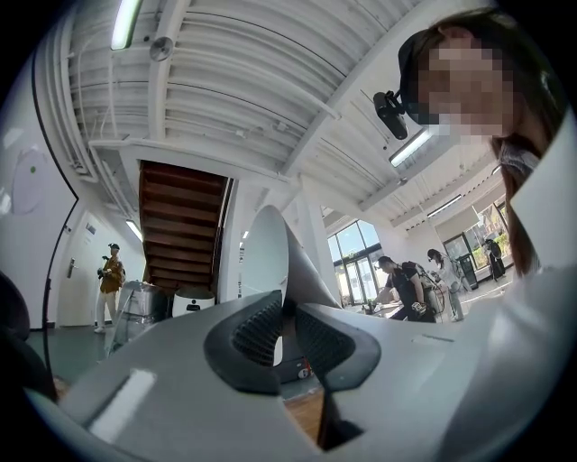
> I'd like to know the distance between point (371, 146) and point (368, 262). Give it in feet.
21.1
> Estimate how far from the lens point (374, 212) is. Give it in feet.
10.6
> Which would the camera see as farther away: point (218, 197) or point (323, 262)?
point (218, 197)
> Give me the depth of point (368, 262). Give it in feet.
20.9
